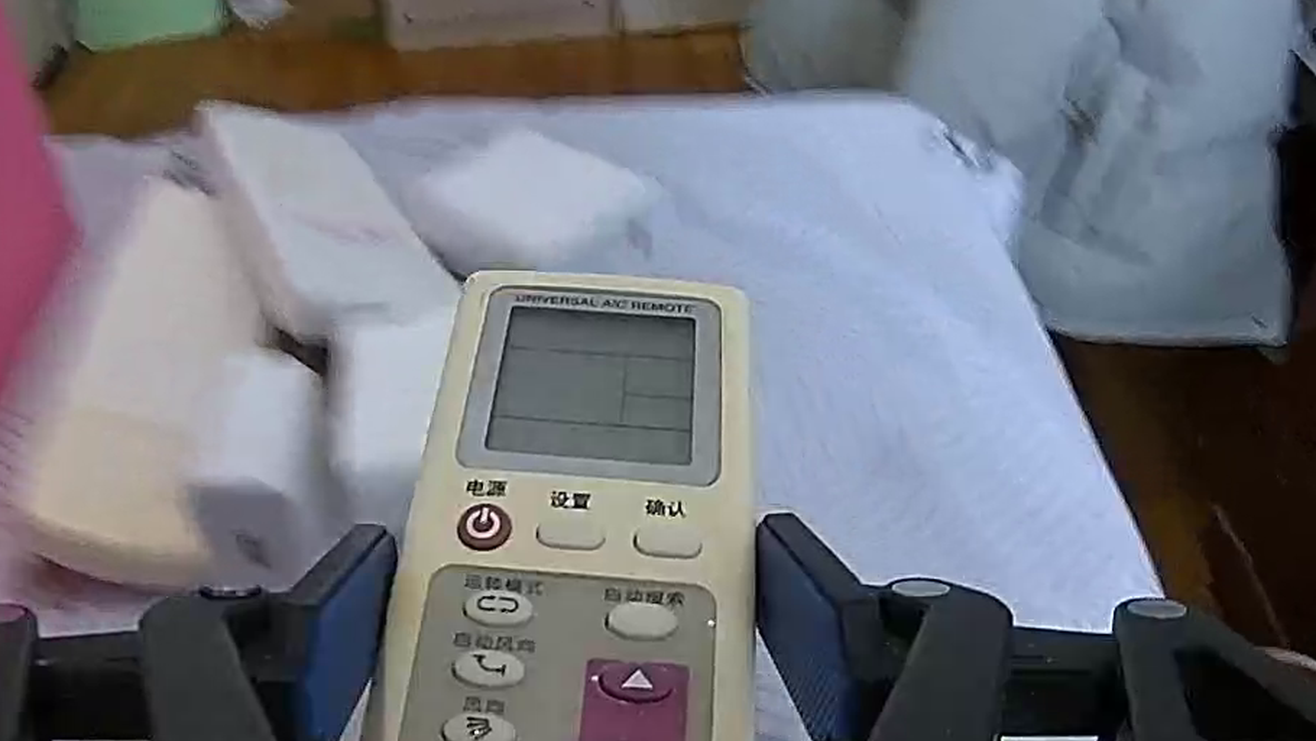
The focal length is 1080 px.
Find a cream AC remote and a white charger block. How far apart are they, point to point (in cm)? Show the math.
Cream AC remote: at (563, 680), depth ≈ 11.6 cm
White charger block: at (530, 204), depth ≈ 30.4 cm
Gap in the image plane ≈ 7.1 cm
Depth gap = 30.4 - 11.6 = 18.8 cm
Straight-line distance = √(gap in the image plane² + depth gap²) = √(7.1² + 18.8²) = 20.1 cm
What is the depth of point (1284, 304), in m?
0.796
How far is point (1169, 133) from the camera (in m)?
0.701
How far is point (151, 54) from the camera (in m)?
2.352
